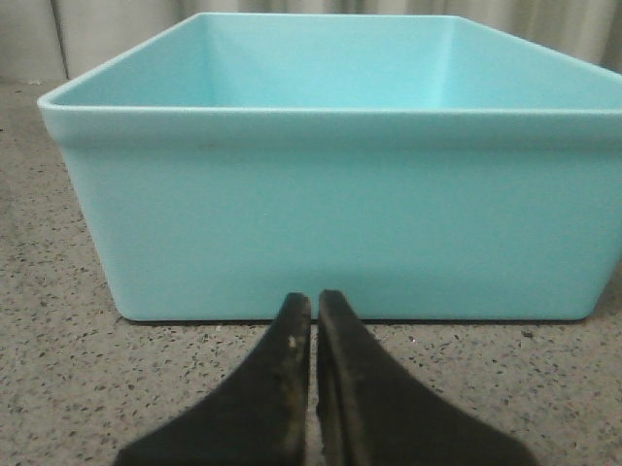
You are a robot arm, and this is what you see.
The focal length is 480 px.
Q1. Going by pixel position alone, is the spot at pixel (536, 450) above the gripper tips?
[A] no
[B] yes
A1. A

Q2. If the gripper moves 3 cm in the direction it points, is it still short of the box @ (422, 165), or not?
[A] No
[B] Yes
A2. B

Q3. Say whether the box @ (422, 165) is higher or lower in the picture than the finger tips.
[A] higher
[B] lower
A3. A

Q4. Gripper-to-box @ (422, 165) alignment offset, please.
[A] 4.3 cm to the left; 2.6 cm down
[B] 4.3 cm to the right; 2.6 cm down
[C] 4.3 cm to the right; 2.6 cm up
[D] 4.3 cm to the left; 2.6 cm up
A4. C

